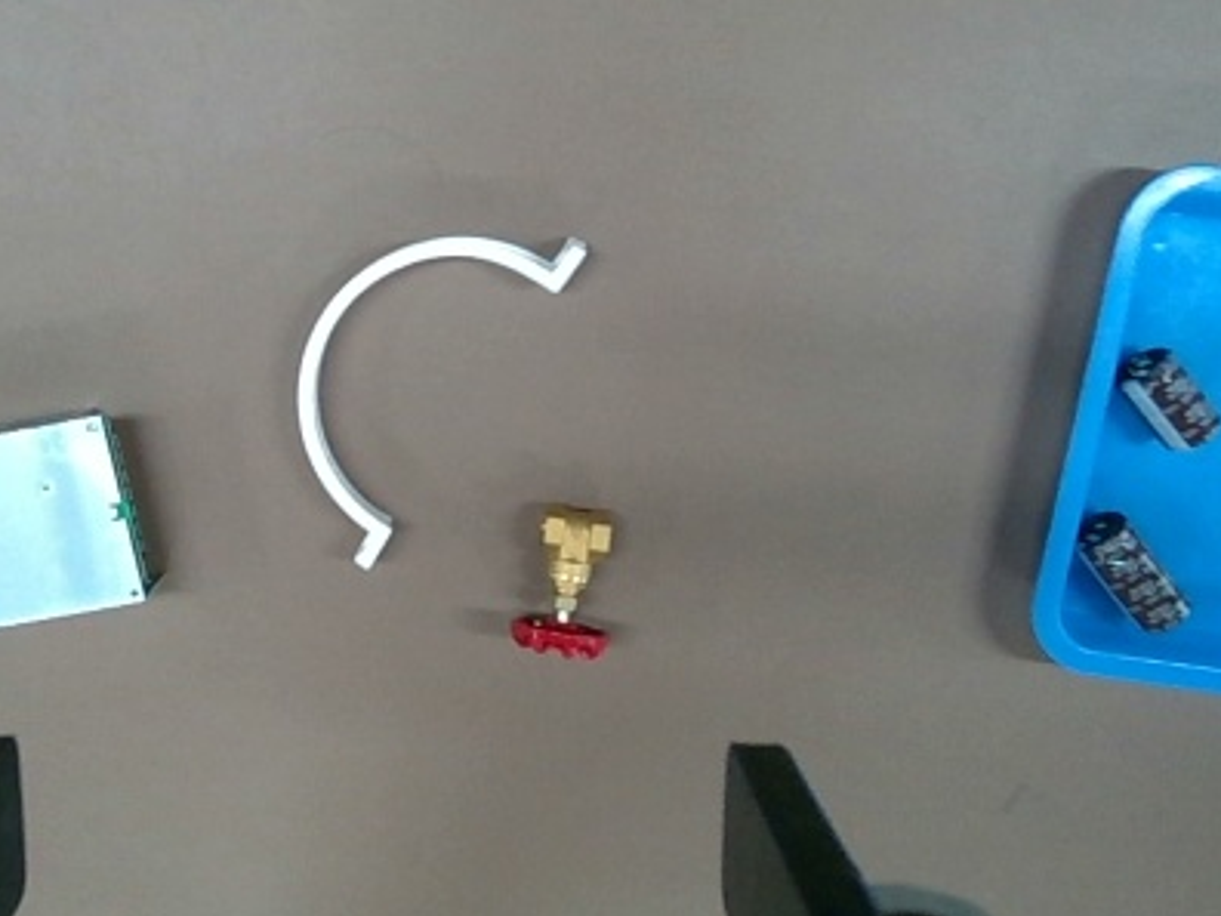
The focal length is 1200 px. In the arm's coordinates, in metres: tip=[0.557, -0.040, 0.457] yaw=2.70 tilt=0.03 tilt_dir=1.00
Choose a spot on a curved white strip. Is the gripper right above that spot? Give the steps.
Curved white strip: at (550, 272)
Going straight down, the gripper lands at: (432, 371)
Offset right in the picture ≈ 0.060 m
Offset up in the picture ≈ 0.051 m
Picture right, in the arm's axes = (cos(yaw), sin(yaw)) = (cos(2.70), sin(2.70)) = (-0.904, 0.427)
Picture up, in the arm's axes = (-sin(yaw), cos(yaw)) = (-0.427, -0.904)
Move = offset right × picture right + offset up × picture up = 0.060 × (-0.904, 0.427) + 0.051 × (-0.427, -0.904) = (-0.076, -0.020) m
Target = tip + move = (0.557, -0.040) + (-0.076, -0.020) = (0.481, -0.060) m
Distance to move = √((-0.076)² + (-0.020)²) = 0.079 m
Lined up (within 0.02 m)? 0.079 ≥ 0.02, so no
